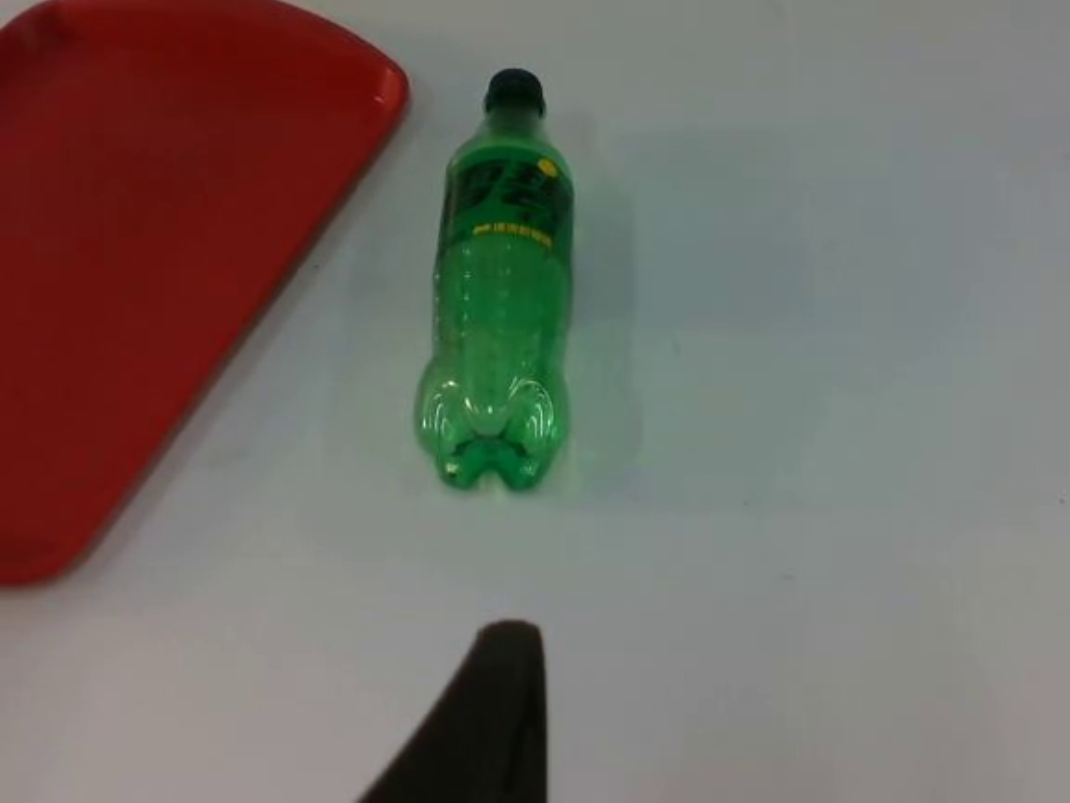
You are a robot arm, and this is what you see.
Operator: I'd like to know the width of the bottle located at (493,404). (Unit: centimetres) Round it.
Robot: 6 centimetres.
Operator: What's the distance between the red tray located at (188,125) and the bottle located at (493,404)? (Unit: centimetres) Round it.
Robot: 30 centimetres.
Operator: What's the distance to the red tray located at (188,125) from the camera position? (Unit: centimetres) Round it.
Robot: 63 centimetres.
